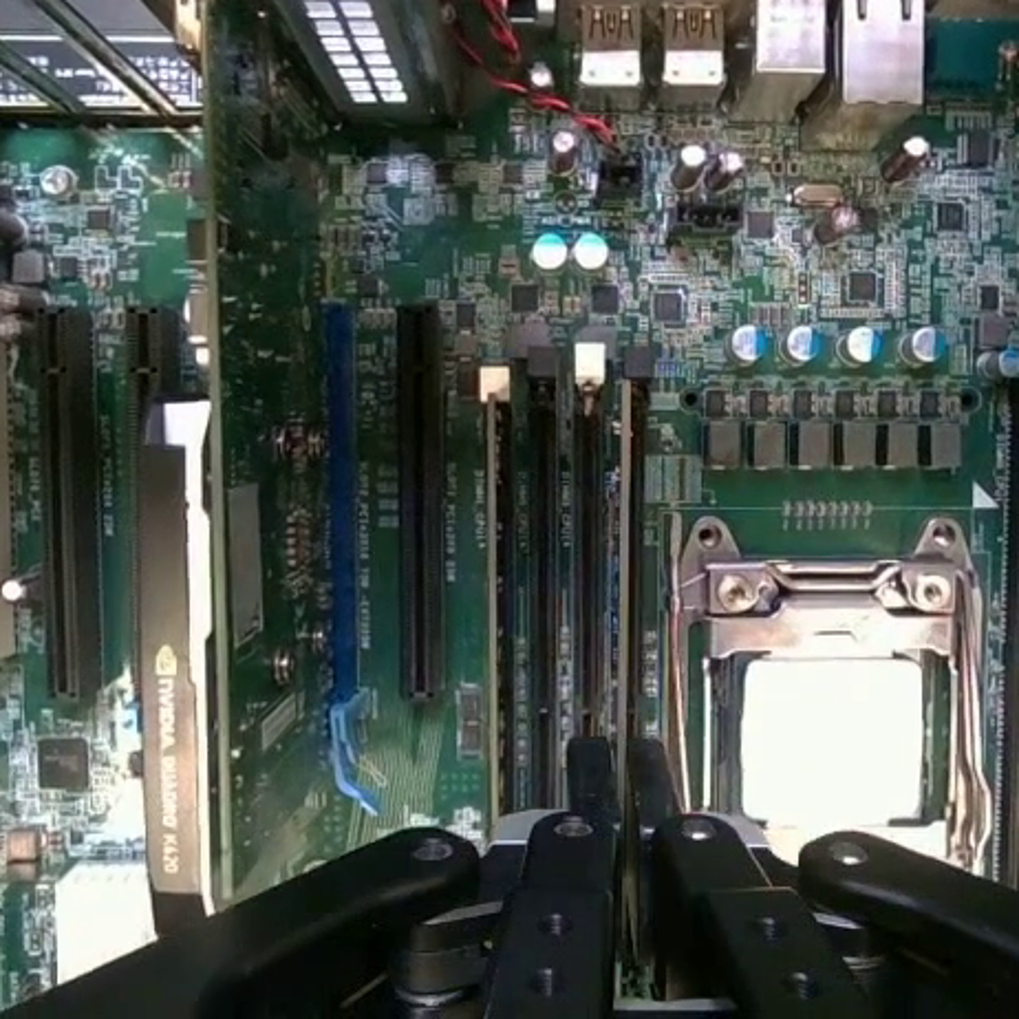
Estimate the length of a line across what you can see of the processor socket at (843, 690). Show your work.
True size ≈ 7.3 cm
Edges: (671, 689), (980, 692)
Size in pixels = √((980 − 671)² + (692 − 689)²) = 309 px
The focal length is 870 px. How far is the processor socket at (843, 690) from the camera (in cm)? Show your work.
Depth = focal length × true size ÷ size in pixels = 870 × 7.3 ÷ 309 = 20.6 cm
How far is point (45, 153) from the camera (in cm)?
19.9
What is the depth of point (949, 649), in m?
0.203
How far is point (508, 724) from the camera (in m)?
0.204
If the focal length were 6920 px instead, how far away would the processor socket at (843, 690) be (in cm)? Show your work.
Depth = focal length × true size ÷ size in pixels = 6920 × 7.3 ÷ 309 = 163.5 cm
